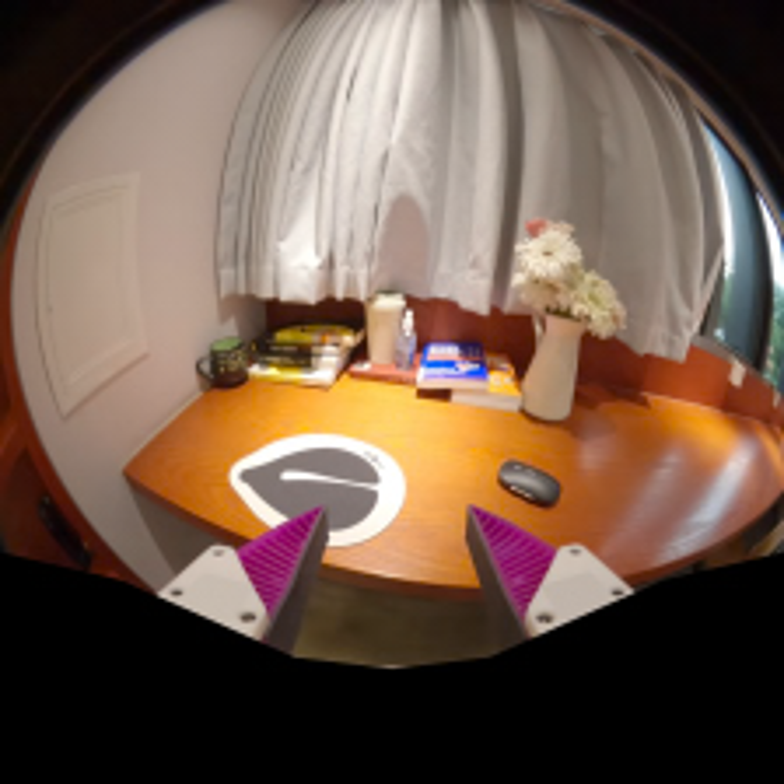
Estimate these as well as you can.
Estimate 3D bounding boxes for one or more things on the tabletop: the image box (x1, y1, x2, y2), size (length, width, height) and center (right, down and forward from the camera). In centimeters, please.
black computer mouse: [497, 458, 560, 508]; [10.0, 4.8, 2.7]; [20.3, 13.8, 41.0] cm

